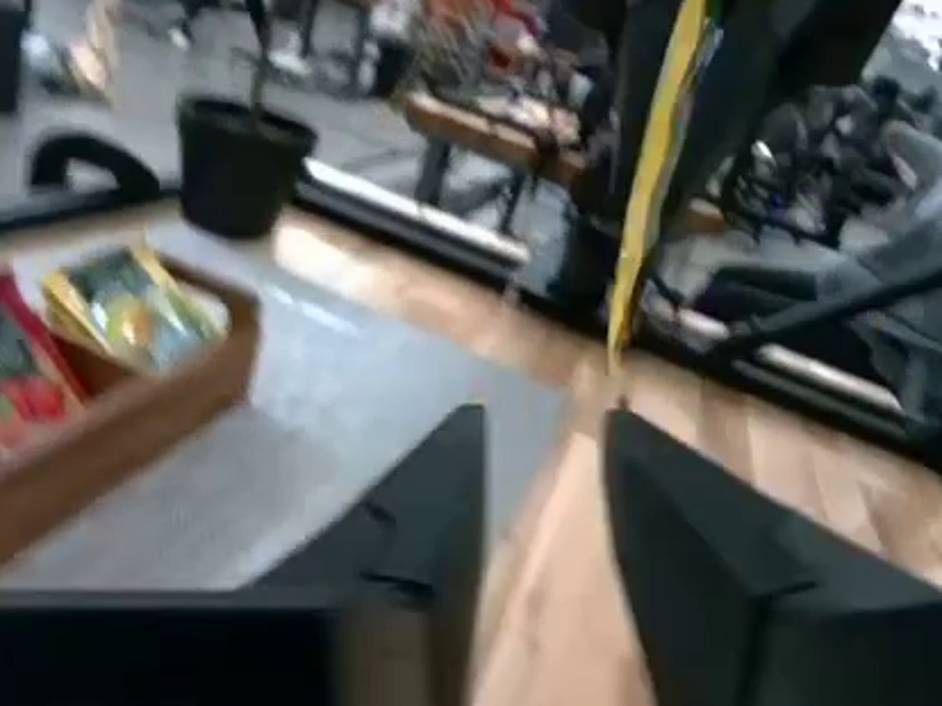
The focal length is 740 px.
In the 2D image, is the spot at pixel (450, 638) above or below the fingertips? below
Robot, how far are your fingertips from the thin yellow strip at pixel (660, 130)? 2.4 in
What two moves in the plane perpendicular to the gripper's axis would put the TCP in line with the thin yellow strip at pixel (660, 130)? right 0.8 in, up 1.6 in
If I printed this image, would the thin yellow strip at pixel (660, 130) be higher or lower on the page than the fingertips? higher
